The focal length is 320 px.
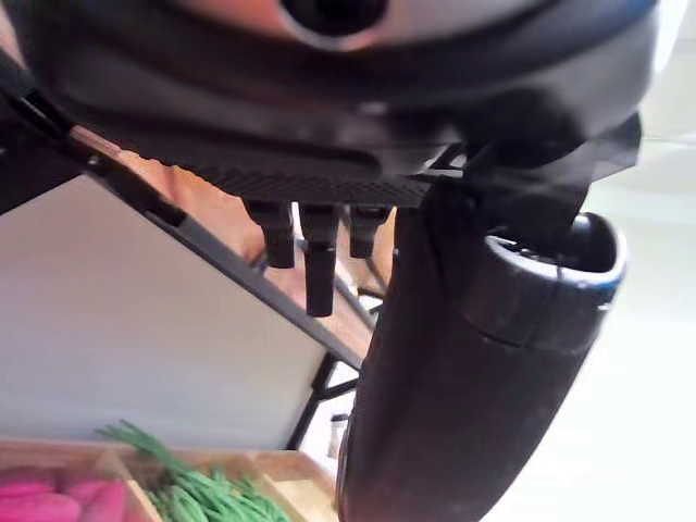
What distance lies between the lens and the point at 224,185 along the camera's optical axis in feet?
0.256

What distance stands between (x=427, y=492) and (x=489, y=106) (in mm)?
89

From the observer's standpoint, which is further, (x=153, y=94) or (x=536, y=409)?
(x=536, y=409)

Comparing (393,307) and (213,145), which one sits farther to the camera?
(393,307)

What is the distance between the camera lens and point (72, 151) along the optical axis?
0.810ft

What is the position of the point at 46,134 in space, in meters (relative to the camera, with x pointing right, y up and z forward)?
(-0.224, 0.102, 0.228)

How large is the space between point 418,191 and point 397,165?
0.068 feet

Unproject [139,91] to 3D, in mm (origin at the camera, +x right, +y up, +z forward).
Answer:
(-30, 25, 44)

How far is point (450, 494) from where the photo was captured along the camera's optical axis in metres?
0.083

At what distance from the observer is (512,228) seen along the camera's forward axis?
0.206 ft

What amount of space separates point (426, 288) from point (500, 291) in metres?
0.015

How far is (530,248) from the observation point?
0.202 feet

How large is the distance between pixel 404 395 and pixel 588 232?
53mm

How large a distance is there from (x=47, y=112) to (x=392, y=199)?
0.275 meters

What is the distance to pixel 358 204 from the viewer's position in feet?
0.298

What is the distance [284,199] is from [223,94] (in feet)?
0.142

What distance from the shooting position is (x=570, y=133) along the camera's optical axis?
4.9 cm

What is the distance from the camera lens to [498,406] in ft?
0.228

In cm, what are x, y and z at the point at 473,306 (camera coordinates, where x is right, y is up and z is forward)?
(2.2, -0.6, 6.4)

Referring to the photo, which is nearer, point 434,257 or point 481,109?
point 481,109

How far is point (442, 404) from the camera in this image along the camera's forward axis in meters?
0.073
